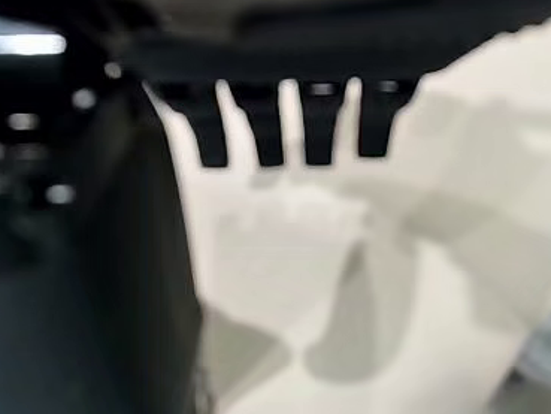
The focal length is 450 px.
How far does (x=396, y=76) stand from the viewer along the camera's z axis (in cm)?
8.0

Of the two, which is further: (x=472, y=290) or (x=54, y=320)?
(x=472, y=290)

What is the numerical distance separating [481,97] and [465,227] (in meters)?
0.061

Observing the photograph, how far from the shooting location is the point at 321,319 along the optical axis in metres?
0.223

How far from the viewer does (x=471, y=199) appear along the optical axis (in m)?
0.198

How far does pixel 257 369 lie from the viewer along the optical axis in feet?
0.773

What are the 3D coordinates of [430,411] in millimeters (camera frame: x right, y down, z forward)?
(72, 93, 210)

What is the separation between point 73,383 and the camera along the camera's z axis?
0.071m

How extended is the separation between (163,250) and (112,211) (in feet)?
0.052

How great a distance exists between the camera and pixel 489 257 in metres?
0.197

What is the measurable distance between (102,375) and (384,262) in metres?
0.159

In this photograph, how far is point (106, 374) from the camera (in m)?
0.073

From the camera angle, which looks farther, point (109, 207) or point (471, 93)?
point (471, 93)

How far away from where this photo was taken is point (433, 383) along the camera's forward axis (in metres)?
0.210

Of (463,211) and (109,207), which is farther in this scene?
(463,211)

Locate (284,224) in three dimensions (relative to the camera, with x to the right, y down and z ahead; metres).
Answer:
(0.005, 0.009, 0.232)

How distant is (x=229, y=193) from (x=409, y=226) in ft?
0.318

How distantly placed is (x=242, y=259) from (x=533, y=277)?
0.456 feet

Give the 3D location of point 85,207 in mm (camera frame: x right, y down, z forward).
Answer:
(-24, 0, 61)

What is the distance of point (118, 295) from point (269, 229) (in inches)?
6.56

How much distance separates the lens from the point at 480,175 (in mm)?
197
